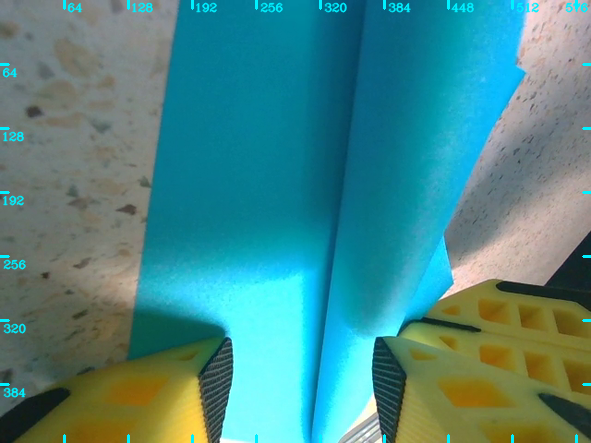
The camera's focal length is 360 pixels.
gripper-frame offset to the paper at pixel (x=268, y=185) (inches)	left 0, up 2 and back 0
